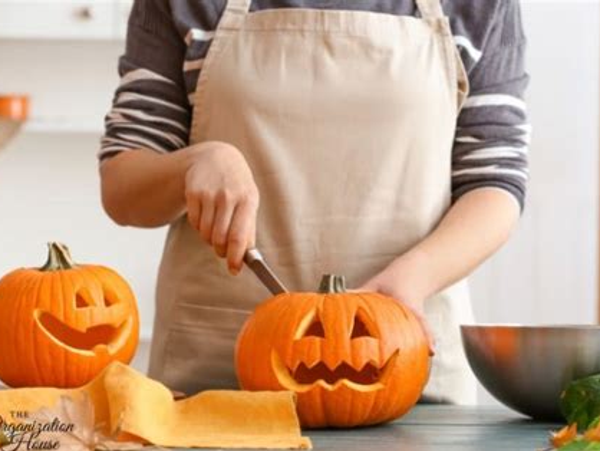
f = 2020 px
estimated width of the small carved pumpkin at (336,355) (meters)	0.22
